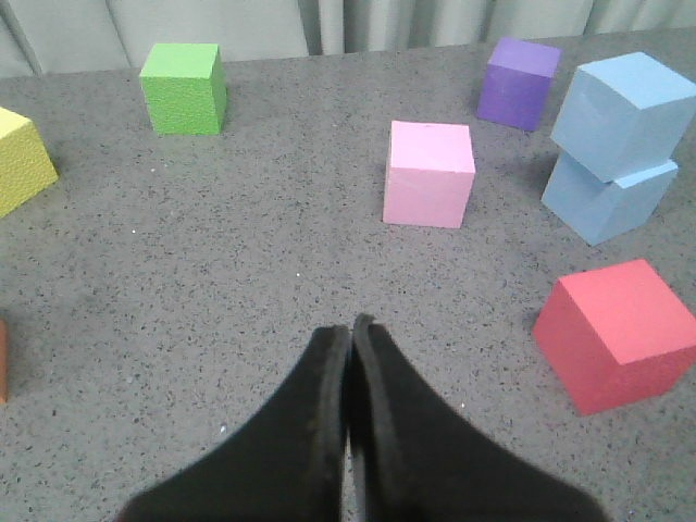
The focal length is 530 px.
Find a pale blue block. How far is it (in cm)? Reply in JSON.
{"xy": [629, 108], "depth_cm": 34.4}
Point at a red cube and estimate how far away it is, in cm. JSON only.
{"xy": [614, 332], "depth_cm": 29.4}
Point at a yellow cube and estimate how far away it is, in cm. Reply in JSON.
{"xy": [27, 171], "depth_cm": 42.7}
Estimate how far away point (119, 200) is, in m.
0.441
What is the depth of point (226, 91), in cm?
56.1
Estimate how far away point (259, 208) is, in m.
0.440
